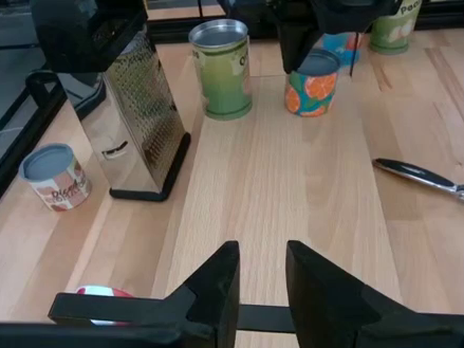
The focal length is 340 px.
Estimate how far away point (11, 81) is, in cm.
244.4
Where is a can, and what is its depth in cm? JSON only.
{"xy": [218, 37], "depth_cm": 39.1}
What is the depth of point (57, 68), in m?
0.30
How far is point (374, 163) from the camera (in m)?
0.42
